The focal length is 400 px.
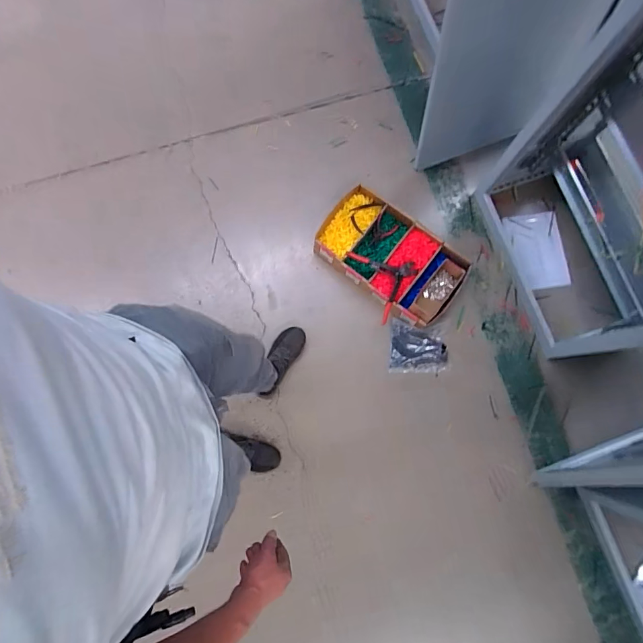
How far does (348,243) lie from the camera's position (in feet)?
4.821

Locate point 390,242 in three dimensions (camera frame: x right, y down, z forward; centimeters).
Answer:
(25.1, -28.8, 146.2)

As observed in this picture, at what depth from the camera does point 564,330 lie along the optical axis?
1.460 metres

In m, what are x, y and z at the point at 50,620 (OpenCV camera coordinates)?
(-0.130, 0.144, 0.193)

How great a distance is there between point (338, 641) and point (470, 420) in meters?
0.831

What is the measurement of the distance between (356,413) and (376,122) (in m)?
1.138

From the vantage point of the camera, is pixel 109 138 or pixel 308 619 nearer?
pixel 308 619

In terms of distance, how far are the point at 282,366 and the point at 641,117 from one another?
1270 millimetres

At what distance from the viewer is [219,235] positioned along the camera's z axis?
1.542 meters

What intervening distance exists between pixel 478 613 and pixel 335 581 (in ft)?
1.544

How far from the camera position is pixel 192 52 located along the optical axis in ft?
5.374

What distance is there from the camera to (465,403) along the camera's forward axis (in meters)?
1.429

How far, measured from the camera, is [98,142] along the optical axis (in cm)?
161.7

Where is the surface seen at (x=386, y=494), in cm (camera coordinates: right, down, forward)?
(22.5, 60.0, 138.8)

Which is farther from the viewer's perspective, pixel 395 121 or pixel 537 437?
pixel 395 121

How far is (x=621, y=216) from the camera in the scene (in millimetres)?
1335

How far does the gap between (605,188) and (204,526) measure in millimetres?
1530

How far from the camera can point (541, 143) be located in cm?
130.0

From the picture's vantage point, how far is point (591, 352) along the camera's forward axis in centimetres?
121.6

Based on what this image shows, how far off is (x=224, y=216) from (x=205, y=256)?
0.563 ft

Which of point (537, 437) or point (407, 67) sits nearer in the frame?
point (537, 437)

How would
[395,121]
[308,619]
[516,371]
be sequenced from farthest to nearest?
[395,121]
[516,371]
[308,619]

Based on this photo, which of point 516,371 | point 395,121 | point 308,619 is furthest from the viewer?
point 395,121
